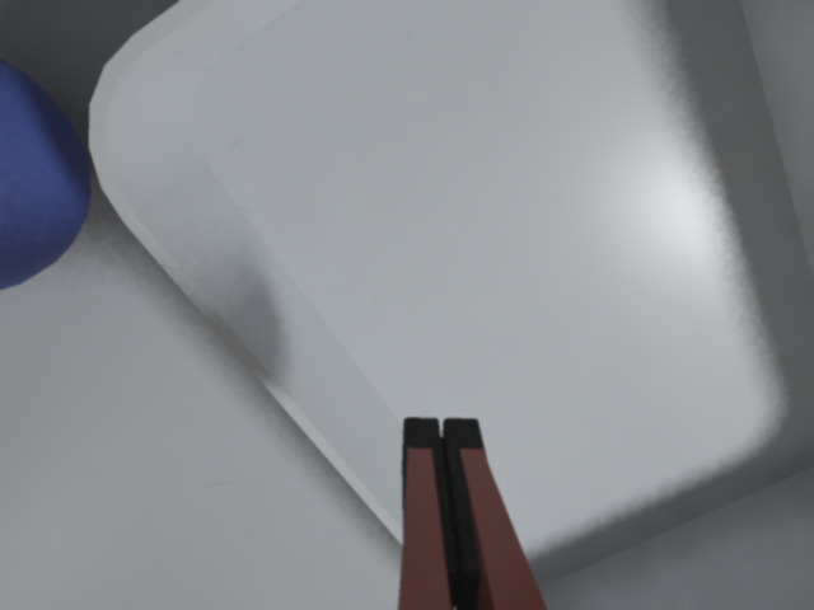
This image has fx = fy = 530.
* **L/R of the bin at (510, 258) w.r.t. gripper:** right
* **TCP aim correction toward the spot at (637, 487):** right 3.2 inches / down 3.2 inches
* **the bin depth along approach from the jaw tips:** 2.7 inches
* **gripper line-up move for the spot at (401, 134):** left 0.2 inches / up 1.8 inches
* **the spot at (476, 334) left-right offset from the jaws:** right 0.7 inches
